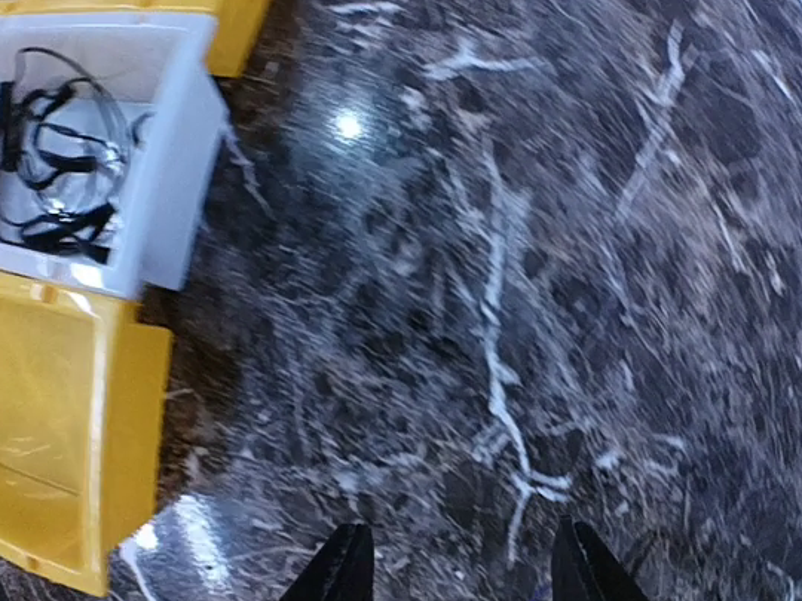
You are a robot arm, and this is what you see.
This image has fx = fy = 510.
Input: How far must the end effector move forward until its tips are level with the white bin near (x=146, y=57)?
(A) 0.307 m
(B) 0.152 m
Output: (B) 0.152 m
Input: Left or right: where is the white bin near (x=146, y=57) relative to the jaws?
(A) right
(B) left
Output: (B) left
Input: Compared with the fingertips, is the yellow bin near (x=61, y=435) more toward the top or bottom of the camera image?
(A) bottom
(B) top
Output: (B) top
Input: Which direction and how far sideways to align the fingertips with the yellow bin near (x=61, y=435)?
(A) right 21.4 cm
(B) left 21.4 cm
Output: (B) left 21.4 cm
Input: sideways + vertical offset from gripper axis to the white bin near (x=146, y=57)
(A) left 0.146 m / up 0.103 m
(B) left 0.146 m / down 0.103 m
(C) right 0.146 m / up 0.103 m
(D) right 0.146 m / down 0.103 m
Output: (A) left 0.146 m / up 0.103 m
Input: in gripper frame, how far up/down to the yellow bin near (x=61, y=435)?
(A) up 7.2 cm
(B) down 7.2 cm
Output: (B) down 7.2 cm
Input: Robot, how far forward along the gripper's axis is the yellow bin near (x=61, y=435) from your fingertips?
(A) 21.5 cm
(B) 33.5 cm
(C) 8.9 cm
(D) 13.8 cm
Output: (C) 8.9 cm
